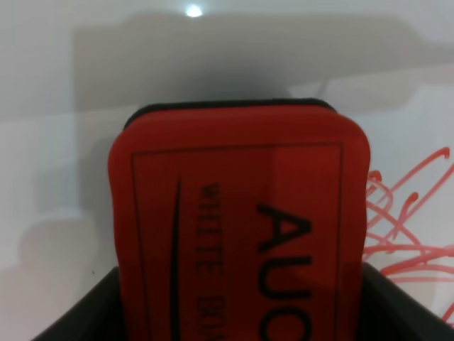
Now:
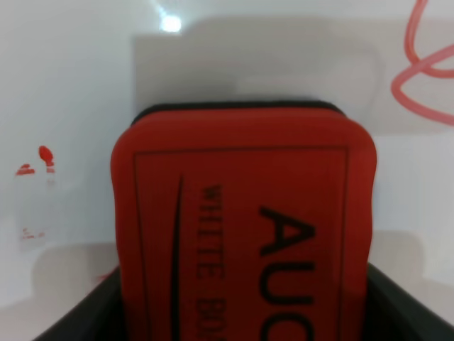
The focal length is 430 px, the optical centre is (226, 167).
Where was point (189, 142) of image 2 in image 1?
moved
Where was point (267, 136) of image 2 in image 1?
moved
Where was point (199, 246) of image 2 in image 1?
moved
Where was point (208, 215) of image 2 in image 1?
moved
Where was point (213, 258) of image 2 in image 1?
moved
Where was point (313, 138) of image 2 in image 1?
moved
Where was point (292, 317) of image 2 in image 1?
moved
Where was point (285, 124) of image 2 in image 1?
moved
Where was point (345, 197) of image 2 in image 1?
moved
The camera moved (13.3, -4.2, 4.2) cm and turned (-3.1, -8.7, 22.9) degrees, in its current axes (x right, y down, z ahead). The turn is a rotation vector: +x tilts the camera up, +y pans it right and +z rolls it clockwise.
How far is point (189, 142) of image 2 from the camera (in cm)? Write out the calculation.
Match in image 1: it moved, so can't triangulate
Depth by eye ≈ 8.2 cm
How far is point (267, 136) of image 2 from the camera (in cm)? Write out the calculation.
Match in image 1: it moved, so can't triangulate
Depth by eye ≈ 8.2 cm
